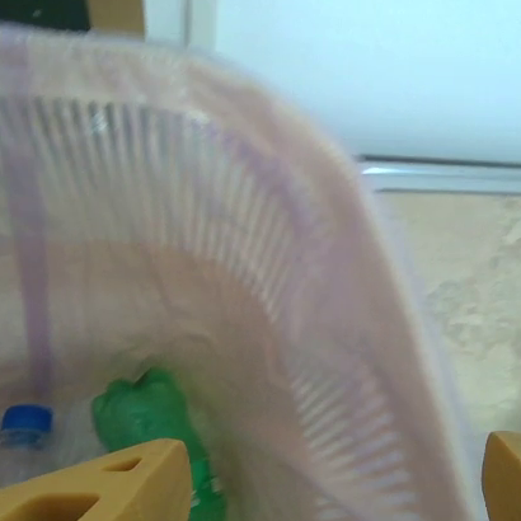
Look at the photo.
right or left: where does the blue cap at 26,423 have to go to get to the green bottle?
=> Right.
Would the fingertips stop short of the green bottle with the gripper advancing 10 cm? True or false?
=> True.
